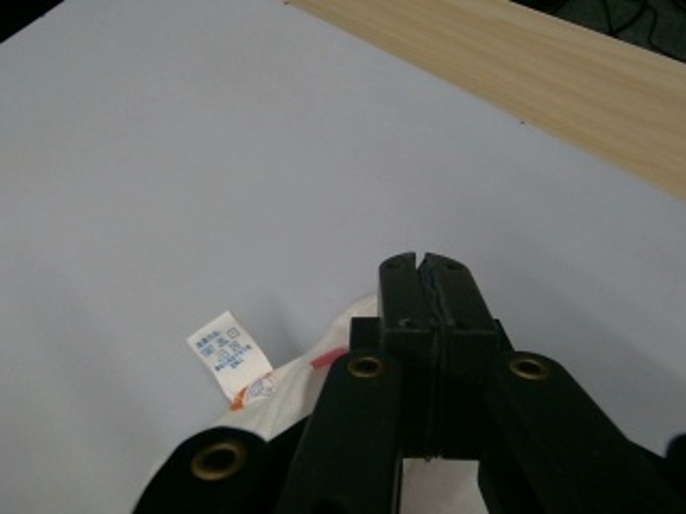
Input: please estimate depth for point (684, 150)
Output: 21.7 cm.
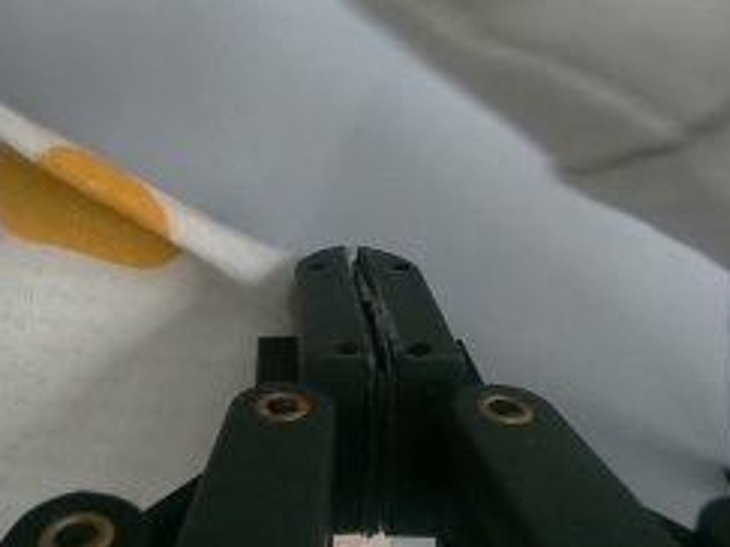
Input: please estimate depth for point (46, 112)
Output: 13.0 cm.
